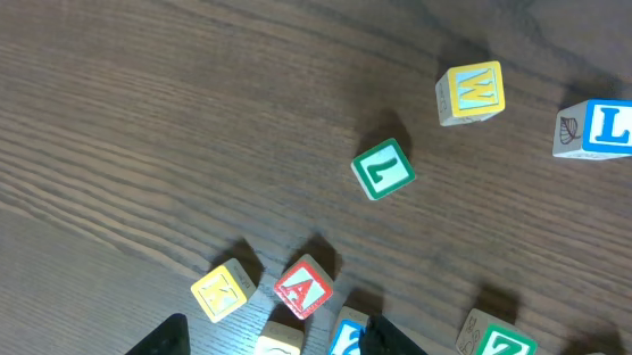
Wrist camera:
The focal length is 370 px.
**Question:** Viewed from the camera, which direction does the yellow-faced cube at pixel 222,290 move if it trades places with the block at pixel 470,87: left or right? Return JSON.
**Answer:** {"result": "right"}

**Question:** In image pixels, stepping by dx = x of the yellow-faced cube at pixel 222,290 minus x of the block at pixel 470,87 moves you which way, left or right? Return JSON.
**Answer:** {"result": "left"}

